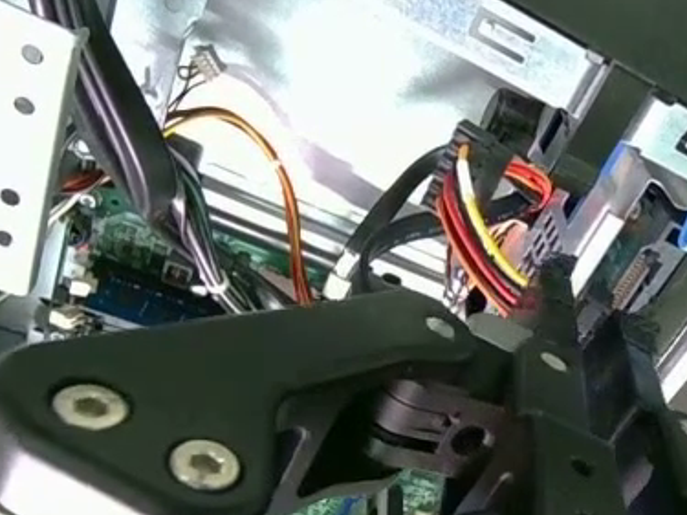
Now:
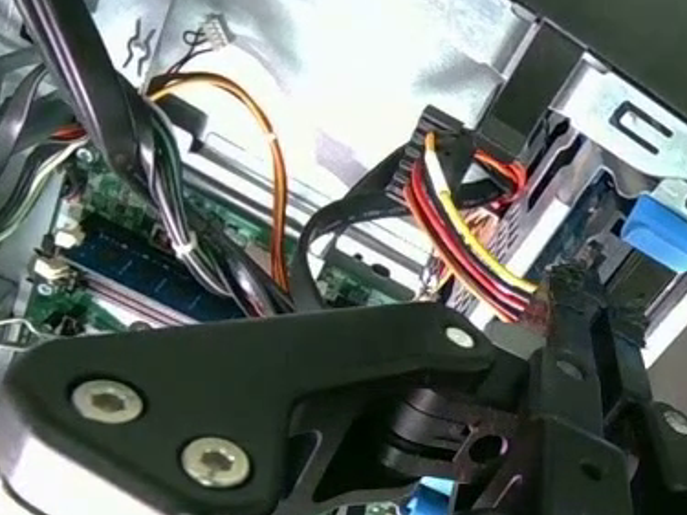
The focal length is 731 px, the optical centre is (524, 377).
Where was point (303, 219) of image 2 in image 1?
[317, 241]
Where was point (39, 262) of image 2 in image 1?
[53, 313]
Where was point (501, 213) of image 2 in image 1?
[530, 221]
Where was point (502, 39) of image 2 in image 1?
[577, 83]
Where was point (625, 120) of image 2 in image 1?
out of view
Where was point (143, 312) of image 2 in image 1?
hidden
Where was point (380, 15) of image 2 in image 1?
[371, 31]
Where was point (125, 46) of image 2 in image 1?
hidden
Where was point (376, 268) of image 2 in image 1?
[387, 278]
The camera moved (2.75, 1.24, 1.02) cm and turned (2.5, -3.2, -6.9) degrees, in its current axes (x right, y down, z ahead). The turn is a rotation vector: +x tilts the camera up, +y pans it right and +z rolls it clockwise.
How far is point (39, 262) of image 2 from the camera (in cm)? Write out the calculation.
Same point in image 1: (53, 313)
Lens distortion: too large to triangulate
Estimated depth ≈ 30.0 cm
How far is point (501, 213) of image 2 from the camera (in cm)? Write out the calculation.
Same point in image 1: (530, 221)
Lens distortion: small
With the camera's turn undone = (530, 221) rotated by (-2.5, 3.2, 6.9) degrees = (587, 258)
Disparity in x = 587 - 501 = 86 px
Pixels from centre = 587 - 524 = 63 px
Depth = (focal length × move right - pixels from centre × move ahead) / disparity = (731 × 2.75 - 63 × 1.02) / 86 = (2010.25 - 64.26) / 86 = 1945.99 / 86 = 22.6 cm
